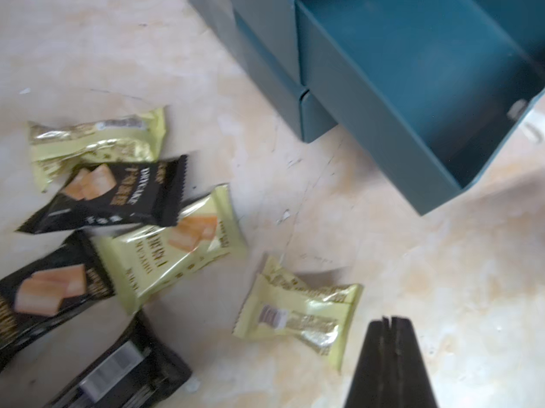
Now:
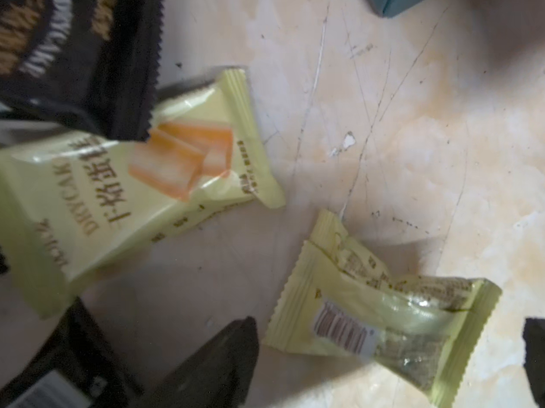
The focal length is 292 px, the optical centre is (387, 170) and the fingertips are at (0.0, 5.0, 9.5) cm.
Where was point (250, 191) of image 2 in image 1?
[224, 246]
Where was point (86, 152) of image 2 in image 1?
[150, 235]
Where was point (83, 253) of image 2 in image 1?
[145, 283]
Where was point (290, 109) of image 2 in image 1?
[252, 201]
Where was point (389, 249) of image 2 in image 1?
[312, 276]
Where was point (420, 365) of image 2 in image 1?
[318, 336]
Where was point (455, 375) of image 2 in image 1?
[338, 342]
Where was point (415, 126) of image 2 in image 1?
[329, 200]
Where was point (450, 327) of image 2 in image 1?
[336, 313]
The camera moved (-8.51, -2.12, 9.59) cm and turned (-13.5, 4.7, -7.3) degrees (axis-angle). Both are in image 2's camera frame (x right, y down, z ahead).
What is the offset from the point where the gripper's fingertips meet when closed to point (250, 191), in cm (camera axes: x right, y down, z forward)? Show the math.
In image 1: (224, 246)
Lens distortion: small
Without the rotation = (224, 246) rotated by (13.5, -4.7, 7.3) degrees = (191, 155)
Disparity in x = 191 - 250 = -59 px
Pixels from centre = 191 - 387 = -196 px
Depth = (focal length × move right - pixels from centre × move ahead) / disparity = (292 × (-8.51) - (-196) × 9.59) / (-59) = (-2484.92 - (-1879.64)) / (-59) = -605.28 / (-59) = 10.3 cm
Right of the camera = (x - centre x) × depth / focal length = (250 - 387) × 10.3 / 292 = -4.8 cm
Down from the camera = (y - centre y) × depth / focal length = (191 - 170) × 10.3 / 292 = 0.7 cm
Offset = (right, down, depth) - fingertips = (-4.8, 0.7, 10.3) - (0.0, 5.0, 9.5) = (-4.8, -4.3, 0.8) cm
Would the fingertips close on that exact spot? no
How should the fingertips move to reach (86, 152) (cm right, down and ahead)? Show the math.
In image 1: (150, 235)
Lens distortion: small
Without the rotation = (150, 235) rotated by (13.5, -4.7, 7.3) degrees = (108, 134)
Disparity in x = 108 - 86 = 22 px
Pixels from centre = 108 - 387 = -279 px
Depth = (focal length × move right - pixels from centre × move ahead) / disparity = (292 × (-8.51) - (-279) × 9.59) / 22 = (-2484.92 - (-2675.61)) / 22 = 190.69 / 22 = 8.7 cm
Right of the camera = (x - centre x) × depth / focal length = (86 - 387) × 8.7 / 292 = -9.0 cm
Down from the camera = (y - centre y) × depth / focal length = (152 - 170) × 8.7 / 292 = -0.5 cm
Offset = (right, down, depth) - fingertips = (-9.0, -0.5, 8.7) - (0.0, 5.0, 9.5) = (-9.0, -5.5, -0.8) cm
Would the fingertips close on that exact spot? no
